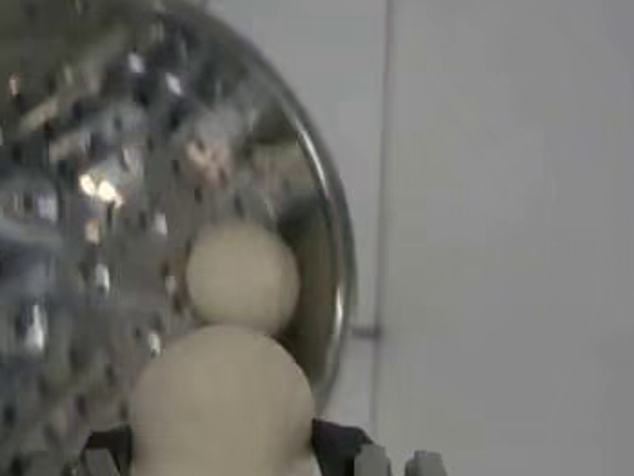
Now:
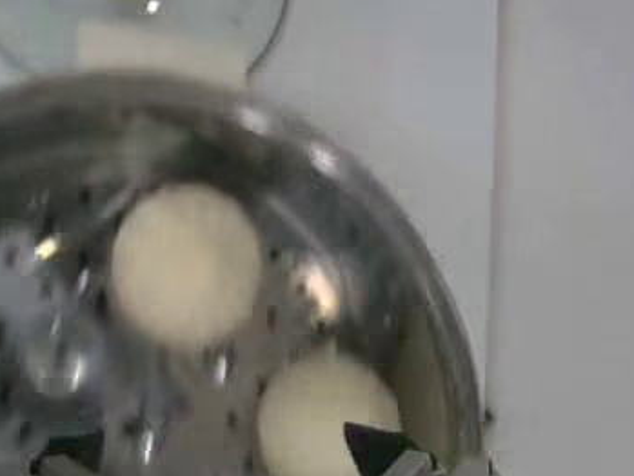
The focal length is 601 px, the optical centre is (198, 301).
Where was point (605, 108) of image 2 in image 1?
[457, 50]
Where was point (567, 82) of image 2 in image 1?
[431, 34]
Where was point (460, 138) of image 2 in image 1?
[350, 76]
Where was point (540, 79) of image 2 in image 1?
[412, 33]
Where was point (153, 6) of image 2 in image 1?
out of view
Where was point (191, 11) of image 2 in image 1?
out of view
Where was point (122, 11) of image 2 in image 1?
out of view
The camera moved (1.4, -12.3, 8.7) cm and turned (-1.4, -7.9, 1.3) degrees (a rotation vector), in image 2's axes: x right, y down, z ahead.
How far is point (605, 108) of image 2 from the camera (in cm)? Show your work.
Same point in image 1: (457, 50)
Lens distortion: small
Corrected for the turn = (457, 50) rotated by (1.4, 7.9, -1.3) degrees = (559, 6)
Parallax in y = 6 - 108 = -102 px
Pixels from centre = 6 - 301 = -295 px
Depth = (focal length × move down - pixels from centre × move ahead) / parallax = (601 × (-12.3) - (-295) × 8.7) / (-102) = (-7392.3 - (-2566.5)) / (-102) = -4825.8 / (-102) = 47.3 cm
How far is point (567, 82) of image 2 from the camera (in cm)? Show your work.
Same point in image 1: (431, 34)
Lens distortion: small
Corrected for the turn = (431, 34) rotated by (1.4, 7.9, -1.3) degrees = (529, -9)
Parallax in y = -9 - 82 = -91 px
Pixels from centre = -9 - 301 = -310 px
Depth = (focal length × move down - pixels from centre × move ahead) / parallax = (601 × (-12.3) - (-310) × 8.7) / (-91) = (-7392.3 - (-2697)) / (-91) = -4695.3 / (-91) = 51.6 cm
